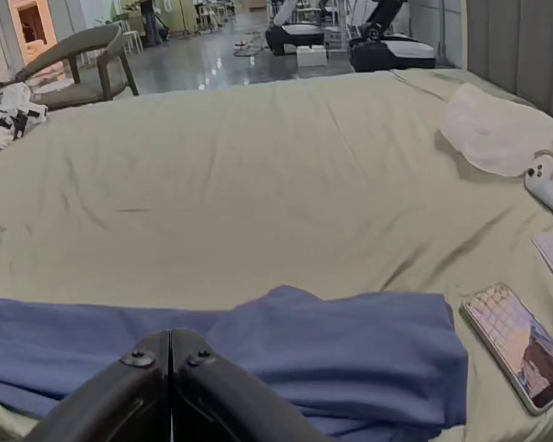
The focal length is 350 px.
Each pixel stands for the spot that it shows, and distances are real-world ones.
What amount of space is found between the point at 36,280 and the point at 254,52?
460.4cm

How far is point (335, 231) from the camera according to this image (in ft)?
1.556

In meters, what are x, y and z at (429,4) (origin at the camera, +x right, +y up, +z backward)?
(1.805, 2.190, -3.162)

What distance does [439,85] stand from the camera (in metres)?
0.991

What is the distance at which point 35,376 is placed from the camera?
262 mm

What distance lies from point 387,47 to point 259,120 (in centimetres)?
214.9

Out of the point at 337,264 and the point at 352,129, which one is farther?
the point at 352,129

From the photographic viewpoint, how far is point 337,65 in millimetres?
3332

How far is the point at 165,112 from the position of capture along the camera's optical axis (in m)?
0.941

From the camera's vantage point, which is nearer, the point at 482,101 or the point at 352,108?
the point at 482,101

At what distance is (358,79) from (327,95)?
21.8cm

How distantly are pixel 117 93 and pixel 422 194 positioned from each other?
61.54 inches

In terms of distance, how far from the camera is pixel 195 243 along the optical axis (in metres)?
0.462

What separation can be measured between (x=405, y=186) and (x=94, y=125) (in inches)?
33.84

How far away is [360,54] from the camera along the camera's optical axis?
2544mm

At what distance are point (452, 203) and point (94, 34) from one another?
6.728 feet

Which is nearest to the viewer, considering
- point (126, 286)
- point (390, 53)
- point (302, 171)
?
point (126, 286)

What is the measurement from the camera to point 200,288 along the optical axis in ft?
1.305

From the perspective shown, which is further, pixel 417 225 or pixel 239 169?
pixel 239 169

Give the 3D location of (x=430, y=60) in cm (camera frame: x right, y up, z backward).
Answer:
(127.8, 118.2, -247.1)

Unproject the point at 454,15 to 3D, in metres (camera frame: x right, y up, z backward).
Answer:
(1.804, 1.788, -2.738)

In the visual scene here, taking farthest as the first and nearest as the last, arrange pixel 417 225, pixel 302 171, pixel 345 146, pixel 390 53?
pixel 390 53, pixel 345 146, pixel 302 171, pixel 417 225

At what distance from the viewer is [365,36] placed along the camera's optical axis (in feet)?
8.415
